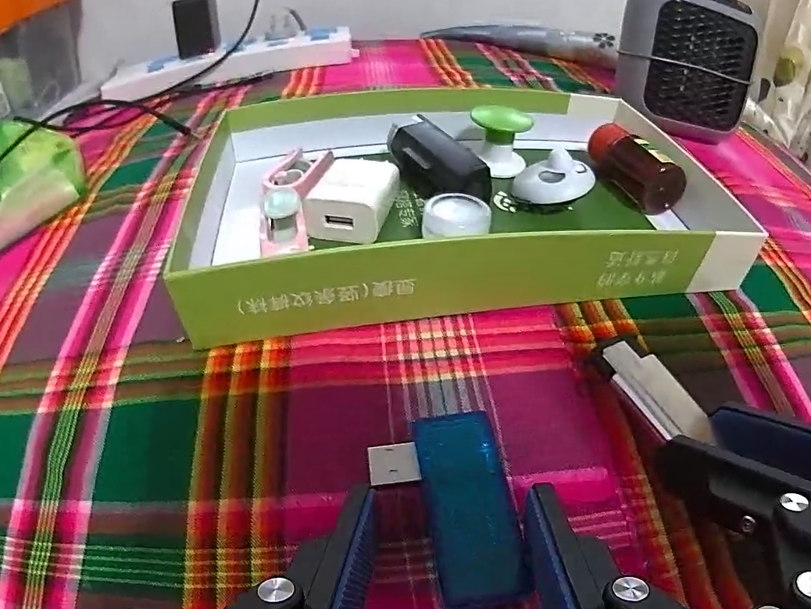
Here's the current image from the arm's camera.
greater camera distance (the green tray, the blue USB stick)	the green tray
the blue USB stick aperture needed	2.2 centimeters
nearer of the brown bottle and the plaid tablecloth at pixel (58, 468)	the plaid tablecloth
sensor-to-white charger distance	17.8 centimeters
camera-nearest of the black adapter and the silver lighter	the silver lighter
